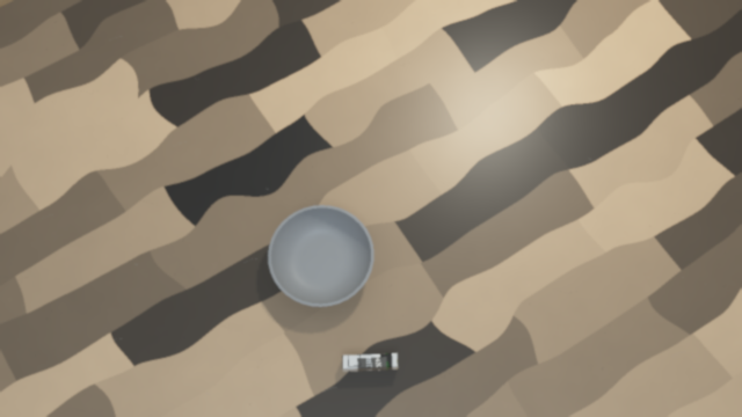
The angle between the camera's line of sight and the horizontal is 70°.
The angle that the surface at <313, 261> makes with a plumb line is 90°.
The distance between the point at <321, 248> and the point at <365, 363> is 13.4 centimetres.
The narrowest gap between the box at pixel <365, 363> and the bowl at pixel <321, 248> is 5.1 centimetres.
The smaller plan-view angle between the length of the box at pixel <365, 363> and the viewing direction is 87°.
